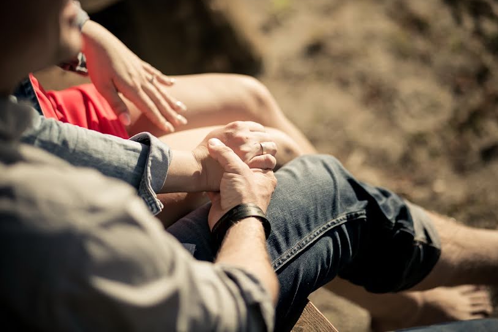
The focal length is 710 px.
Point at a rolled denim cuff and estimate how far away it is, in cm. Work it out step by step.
Position in the image: (153, 170)
Edges: (152, 135), (154, 214)
Size in pixels = √((154 − 152)² + (214 − 135)²) = 79 px
Real size ≈ 10.3 cm
Depth = focal length × real size ÷ size in pixels = 710 × 10.3 ÷ 79 = 92.6 cm
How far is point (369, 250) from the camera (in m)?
1.050
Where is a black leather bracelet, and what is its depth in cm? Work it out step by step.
Position in the image: (238, 217)
Edges: (211, 231), (264, 214)
Size in pixels = √((264 − 211)² + (231 − 214)²) = 56 px
Real size ≈ 7.2 cm
Depth = focal length × real size ÷ size in pixels = 710 × 7.2 ÷ 56 = 91.3 cm
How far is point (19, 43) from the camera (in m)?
0.710
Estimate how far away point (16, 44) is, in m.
0.709
